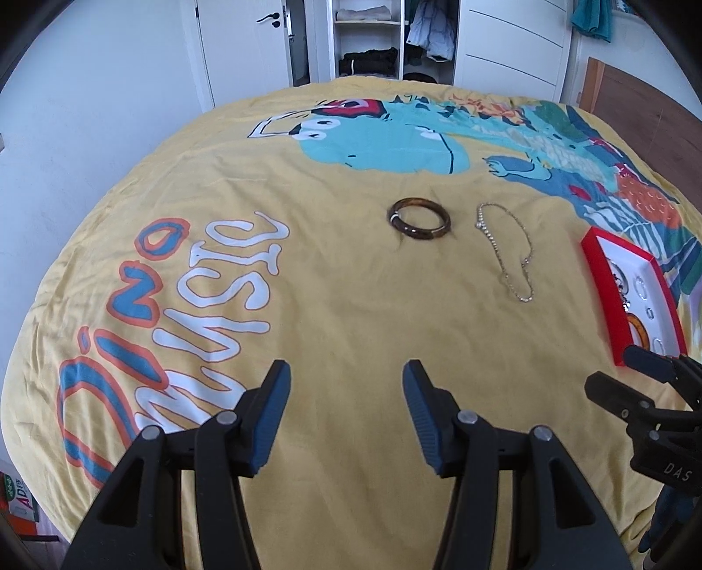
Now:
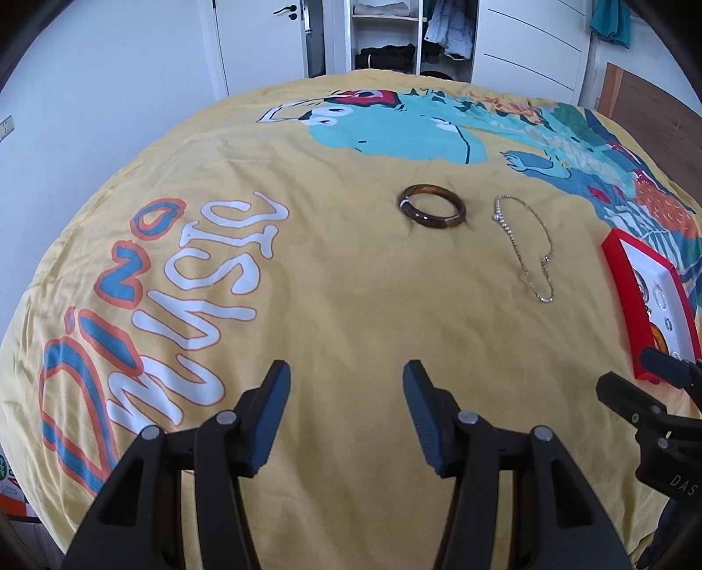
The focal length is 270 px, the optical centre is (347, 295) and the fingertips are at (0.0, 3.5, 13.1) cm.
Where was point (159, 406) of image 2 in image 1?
[189, 414]
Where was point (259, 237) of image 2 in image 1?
[265, 256]
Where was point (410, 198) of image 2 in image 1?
[399, 212]
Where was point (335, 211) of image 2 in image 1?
[331, 227]
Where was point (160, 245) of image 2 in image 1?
[169, 265]
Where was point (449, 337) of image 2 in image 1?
[438, 337]
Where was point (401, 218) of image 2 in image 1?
[391, 231]
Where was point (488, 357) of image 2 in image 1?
[473, 352]
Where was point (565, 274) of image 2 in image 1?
[544, 273]
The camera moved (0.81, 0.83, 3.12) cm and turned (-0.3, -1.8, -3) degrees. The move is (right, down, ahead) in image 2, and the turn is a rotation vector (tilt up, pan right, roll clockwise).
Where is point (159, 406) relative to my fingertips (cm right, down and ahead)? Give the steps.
In image 1: (189, 414)
Lens distortion: too large to triangulate
Depth ≈ 14.5 cm
Right of the camera ≈ -13.3 cm
Down from the camera ≈ 7.8 cm
Offset = (right, down, depth) - fingertips = (-13.3, 7.8, 14.5) - (0.0, 3.5, 13.1) = (-13.3, 4.3, 1.4) cm
If I closed now, would that point be between the fingertips? no
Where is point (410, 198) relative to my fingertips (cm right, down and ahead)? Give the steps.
In image 1: (399, 212)
Lens distortion: too large to triangulate
Depth ≈ 28.3 cm
Right of the camera ≈ 7.0 cm
Down from the camera ≈ -10.9 cm
Offset = (right, down, depth) - fingertips = (7.0, -10.9, 28.3) - (0.0, 3.5, 13.1) = (7.0, -14.4, 15.2) cm
If I closed now, would that point be between the fingertips? no
